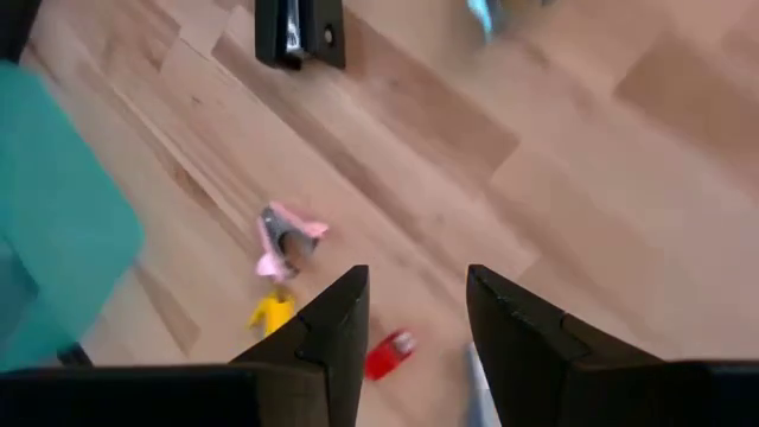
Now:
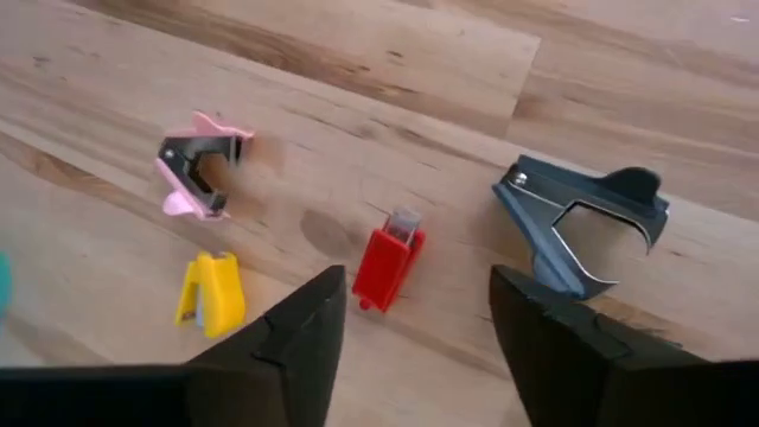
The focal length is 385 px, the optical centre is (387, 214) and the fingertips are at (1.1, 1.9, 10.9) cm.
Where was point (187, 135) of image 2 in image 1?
[284, 214]
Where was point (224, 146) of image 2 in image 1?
[305, 238]
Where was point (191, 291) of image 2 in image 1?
[259, 315]
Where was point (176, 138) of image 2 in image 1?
[275, 212]
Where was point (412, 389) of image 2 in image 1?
out of view
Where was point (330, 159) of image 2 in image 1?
[373, 268]
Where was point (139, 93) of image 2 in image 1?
[255, 156]
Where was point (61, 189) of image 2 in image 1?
[189, 198]
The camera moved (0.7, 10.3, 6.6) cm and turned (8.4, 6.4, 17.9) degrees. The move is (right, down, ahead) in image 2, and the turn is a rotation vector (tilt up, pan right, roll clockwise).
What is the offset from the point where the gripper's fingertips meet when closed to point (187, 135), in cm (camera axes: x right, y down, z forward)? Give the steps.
Match in image 1: (284, 214)
Lens distortion: small
Without the rotation = (284, 214) rotated by (-8.4, -6.4, -17.9) degrees = (249, 312)
Parallax in y = 312 - 135 = 177 px
Pixels from centre = 312 - 214 = 98 px
Depth = (focal length · move down - pixels from centre · move ahead) / parallax = (385 · 10.3 - 98 · 6.6) / 177 = (3965.5 - 646.8) / 177 = 3318.7 / 177 = 18.7 cm
Right of the camera = (x - centre x) · depth / focal length = (187 - 387) · 18.7 / 385 = -9.7 cm
Down from the camera = (y - centre y) · depth / focal length = (135 - 214) · 18.7 / 385 = -3.8 cm
From the fingertips = (right, down, depth) - fingertips = (-9.7, -3.8, 18.7) - (1.1, 1.9, 10.9) = (-10.8, -5.7, 7.8) cm
Would the fingertips close on that exact spot? no
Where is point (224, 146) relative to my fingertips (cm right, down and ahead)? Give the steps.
Match in image 1: (305, 238)
Lens distortion: small
Without the rotation = (305, 238) rotated by (-8.4, -6.4, -17.9) degrees = (278, 329)
Parallax in y = 329 - 146 = 183 px
Pixels from centre = 329 - 214 = 115 px
Depth = (focal length · move down - pixels from centre · move ahead) / parallax = (385 · 10.3 - 115 · 6.6) / 183 = (3965.5 - 759) / 183 = 3206.5 / 183 = 17.5 cm
Right of the camera = (x - centre x) · depth / focal length = (224 - 387) · 17.5 / 385 = -7.4 cm
Down from the camera = (y - centre y) · depth / focal length = (146 - 214) · 17.5 / 385 = -3.1 cm
From the fingertips = (right, down, depth) - fingertips = (-7.4, -3.1, 17.5) - (1.1, 1.9, 10.9) = (-8.5, -5.0, 6.6) cm
Would the fingertips close on that exact spot? no
